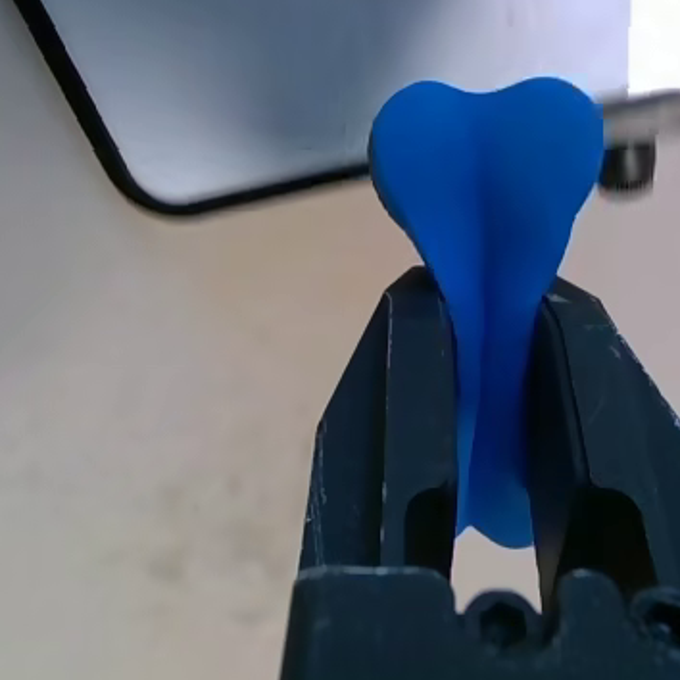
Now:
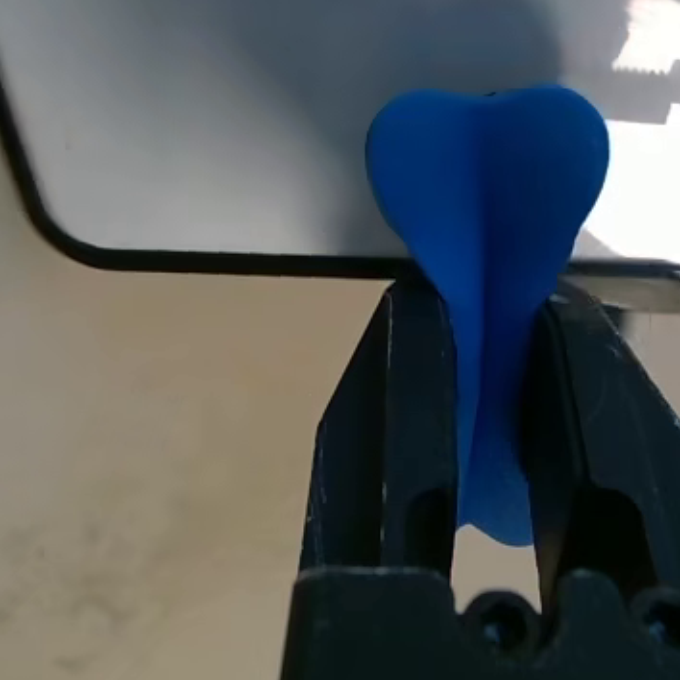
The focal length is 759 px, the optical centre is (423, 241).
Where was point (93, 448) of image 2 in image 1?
[223, 394]
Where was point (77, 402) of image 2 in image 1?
[199, 350]
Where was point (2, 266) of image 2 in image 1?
[108, 232]
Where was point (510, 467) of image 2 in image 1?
on the gripper
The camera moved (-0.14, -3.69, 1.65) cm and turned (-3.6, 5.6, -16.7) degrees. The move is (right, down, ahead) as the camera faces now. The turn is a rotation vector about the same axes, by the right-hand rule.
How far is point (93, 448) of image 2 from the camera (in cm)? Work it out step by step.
Match in image 1: (223, 394)
Lens distortion: small
Corrected for the turn = (223, 394) rotated by (3.6, -5.6, 16.7) degrees = (114, 274)
Parallax in y = 274 - 448 = -174 px
Pixels from centre = 274 - 241 = 33 px
Depth = (focal length · move down - pixels from centre · move ahead) / parallax = (759 · (-3.69) - 33 · 1.65) / (-174) = (-2800.71 - 54.45) / (-174) = -2855.16 / (-174) = 16.4 cm
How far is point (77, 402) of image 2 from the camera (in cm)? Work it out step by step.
Match in image 1: (199, 350)
Lens distortion: small
Corrected for the turn = (199, 350) rotated by (3.6, -5.6, 16.7) degrees = (102, 223)
Parallax in y = 223 - 402 = -179 px
Pixels from centre = 223 - 241 = -18 px
Depth = (focal length · move down - pixels from centre · move ahead) / parallax = (759 · (-3.69) - (-18) · 1.65) / (-179) = (-2800.71 - (-29.7)) / (-179) = -2771.01 / (-179) = 15.5 cm
